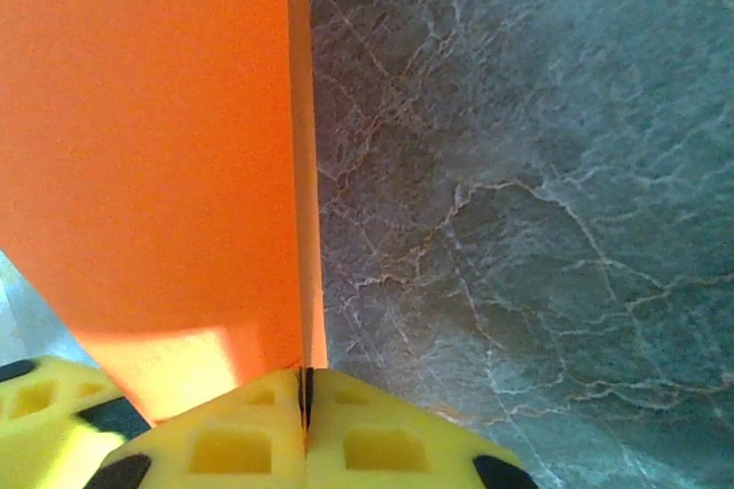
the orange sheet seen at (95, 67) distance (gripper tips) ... 7 cm.
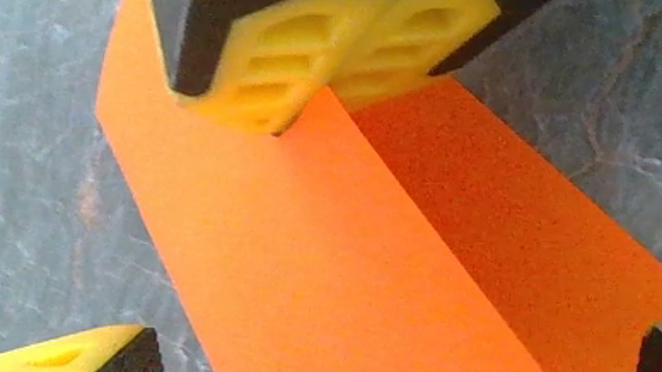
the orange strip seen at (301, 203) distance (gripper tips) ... 4 cm.
